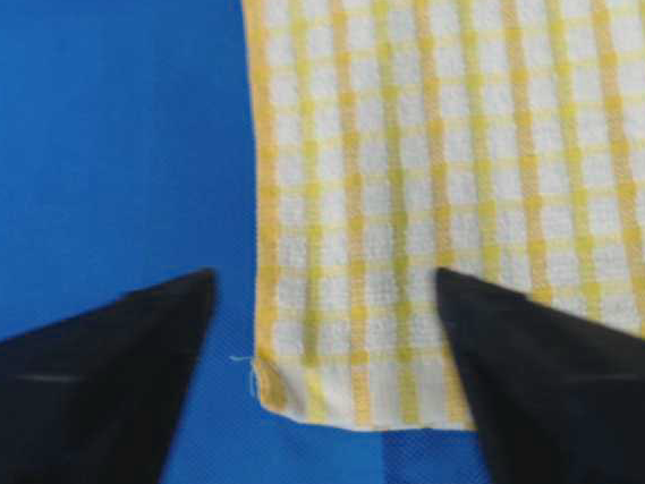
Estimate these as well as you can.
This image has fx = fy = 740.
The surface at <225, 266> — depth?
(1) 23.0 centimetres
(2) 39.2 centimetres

1

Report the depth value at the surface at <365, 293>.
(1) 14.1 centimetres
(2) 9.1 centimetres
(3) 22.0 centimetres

3

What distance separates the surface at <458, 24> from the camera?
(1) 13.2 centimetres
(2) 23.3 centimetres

2

